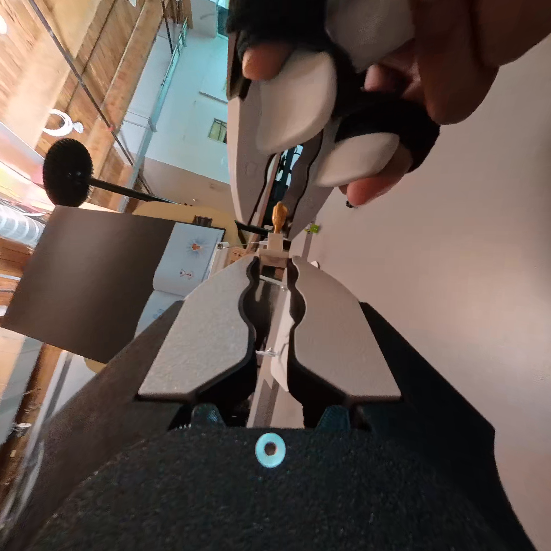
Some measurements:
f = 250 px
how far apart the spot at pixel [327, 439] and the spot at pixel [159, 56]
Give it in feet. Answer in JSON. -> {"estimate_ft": 20.9}
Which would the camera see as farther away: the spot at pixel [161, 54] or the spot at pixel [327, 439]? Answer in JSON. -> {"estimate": "spot at pixel [161, 54]"}
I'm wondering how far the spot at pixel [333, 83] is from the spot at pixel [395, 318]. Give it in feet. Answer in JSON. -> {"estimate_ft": 0.6}
